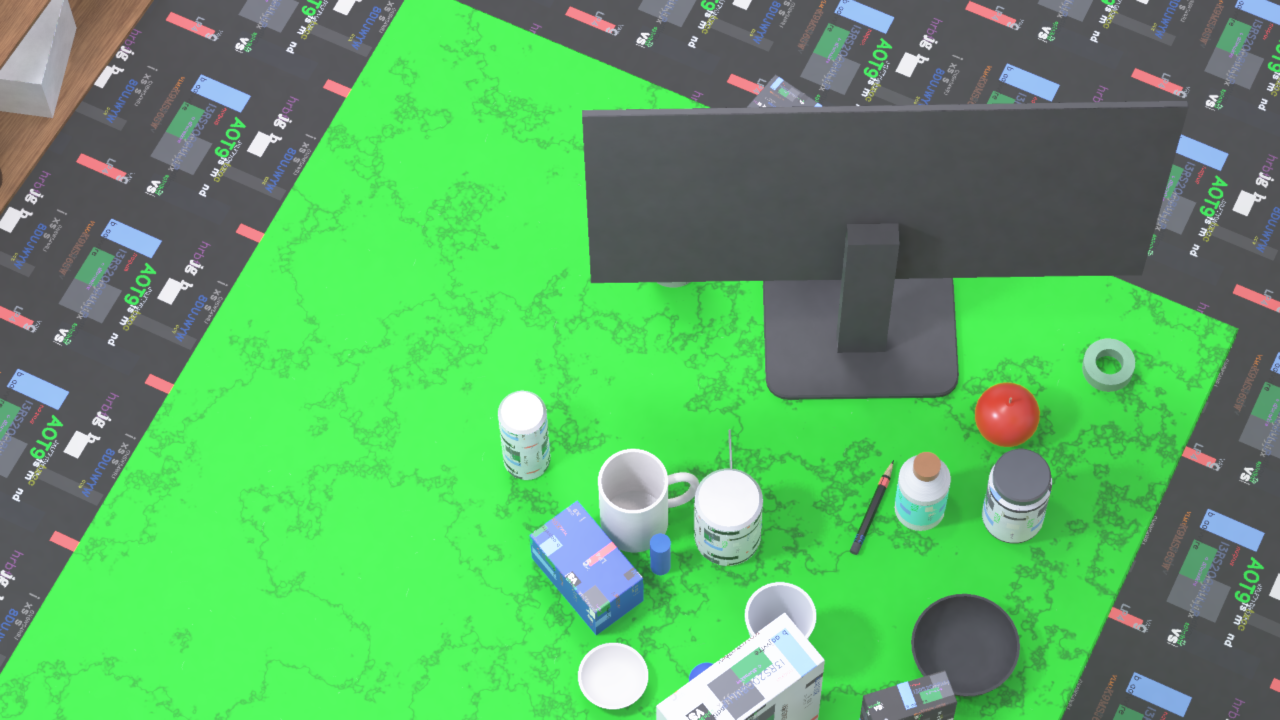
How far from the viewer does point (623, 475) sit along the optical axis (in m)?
3.741

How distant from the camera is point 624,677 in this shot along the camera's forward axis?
369.2 centimetres

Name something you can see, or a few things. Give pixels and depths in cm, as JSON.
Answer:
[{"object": "pencil", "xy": [871, 511], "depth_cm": 376.6}, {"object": "bottle", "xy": [922, 492], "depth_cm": 368.4}]

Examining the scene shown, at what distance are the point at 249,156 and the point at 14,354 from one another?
446 mm

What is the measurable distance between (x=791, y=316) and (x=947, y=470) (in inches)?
11.44

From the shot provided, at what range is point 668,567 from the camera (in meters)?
3.737

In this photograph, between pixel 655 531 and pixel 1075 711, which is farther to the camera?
pixel 1075 711

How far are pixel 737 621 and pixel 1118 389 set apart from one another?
518mm

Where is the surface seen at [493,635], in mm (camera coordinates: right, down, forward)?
(-162, 304, 3719)

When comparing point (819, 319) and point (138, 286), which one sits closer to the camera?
point (819, 319)

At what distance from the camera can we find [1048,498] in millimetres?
3683

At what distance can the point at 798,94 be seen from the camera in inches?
148.92

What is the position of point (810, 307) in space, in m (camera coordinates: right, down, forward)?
(0.196, -0.060, 3.875)

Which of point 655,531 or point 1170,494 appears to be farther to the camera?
point 1170,494

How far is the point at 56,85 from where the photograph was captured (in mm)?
4891

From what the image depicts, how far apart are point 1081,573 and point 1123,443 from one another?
0.548 feet

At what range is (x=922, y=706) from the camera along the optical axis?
3.497m

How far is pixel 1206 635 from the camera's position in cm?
454.8
